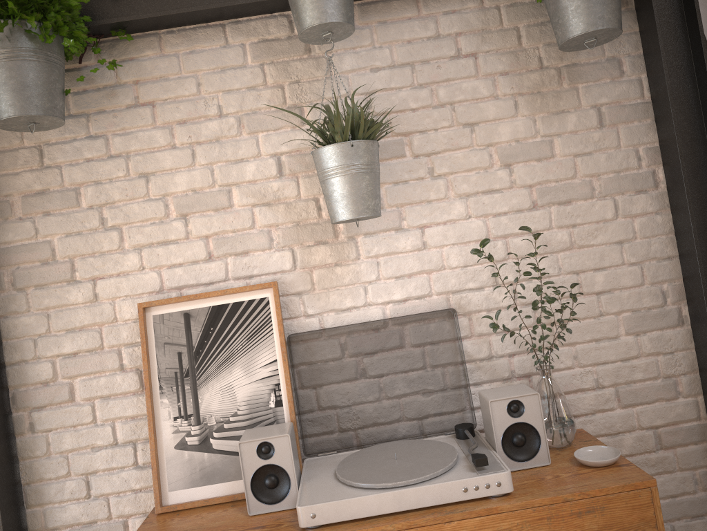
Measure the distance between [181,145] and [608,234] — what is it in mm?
1332

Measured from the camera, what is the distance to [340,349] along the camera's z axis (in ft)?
6.01

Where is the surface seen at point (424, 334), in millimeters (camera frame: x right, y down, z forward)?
(215, 287, 1839)

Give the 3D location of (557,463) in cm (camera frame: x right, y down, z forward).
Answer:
(53, 58, 158)

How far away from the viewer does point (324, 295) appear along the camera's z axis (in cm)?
185

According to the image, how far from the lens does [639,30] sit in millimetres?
1902

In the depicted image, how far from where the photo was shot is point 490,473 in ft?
4.69

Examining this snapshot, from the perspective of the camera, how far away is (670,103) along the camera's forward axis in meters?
1.80

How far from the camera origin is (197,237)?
1.85m

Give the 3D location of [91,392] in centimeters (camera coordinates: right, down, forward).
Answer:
(-78, 46, 182)

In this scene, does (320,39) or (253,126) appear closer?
(320,39)

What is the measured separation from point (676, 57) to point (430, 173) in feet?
2.72

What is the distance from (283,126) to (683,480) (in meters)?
1.62

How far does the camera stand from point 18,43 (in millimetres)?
1586

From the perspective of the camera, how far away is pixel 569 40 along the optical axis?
169 centimetres

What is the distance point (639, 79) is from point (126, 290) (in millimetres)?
1698

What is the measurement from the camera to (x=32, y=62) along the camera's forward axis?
5.26 feet

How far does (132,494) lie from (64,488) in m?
0.20

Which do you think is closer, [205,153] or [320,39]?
[320,39]

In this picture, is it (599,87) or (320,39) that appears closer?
(320,39)

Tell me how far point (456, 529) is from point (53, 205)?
1.44 m
